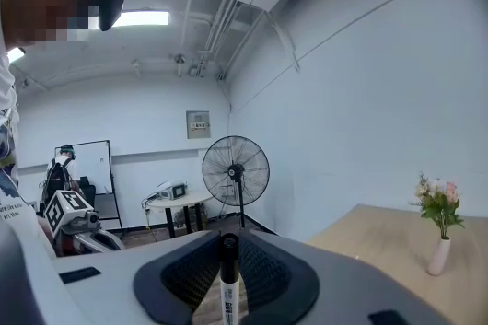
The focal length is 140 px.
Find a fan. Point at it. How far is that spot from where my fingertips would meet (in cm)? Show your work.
Where the fingertips would meet: pixel (221, 225), depth ~ 10.7 cm
Fan: pixel (236, 169), depth ~ 157.1 cm
Ahead = object depth - fingertip depth = 157.1 - 10.7 = 146.4 cm
Right of the fingertips ~ 8.0 cm
Down from the fingertips ~ 5.7 cm
Total distance = sqrt(ahead**2 + right**2 + down**2) = sqrt(146.4**2 + 8.0**2 + 5.7**2) = 146.7 cm
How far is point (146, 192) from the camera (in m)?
2.389
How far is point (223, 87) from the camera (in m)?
2.963
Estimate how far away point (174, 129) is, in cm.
256.9
